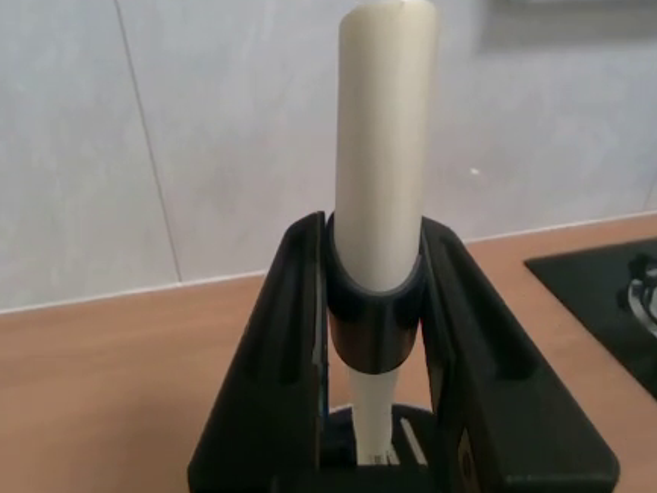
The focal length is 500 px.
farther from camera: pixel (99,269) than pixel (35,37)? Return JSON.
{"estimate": true}
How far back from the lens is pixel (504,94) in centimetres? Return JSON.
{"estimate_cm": 69.0}
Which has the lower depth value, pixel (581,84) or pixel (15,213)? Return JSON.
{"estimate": "pixel (15,213)"}
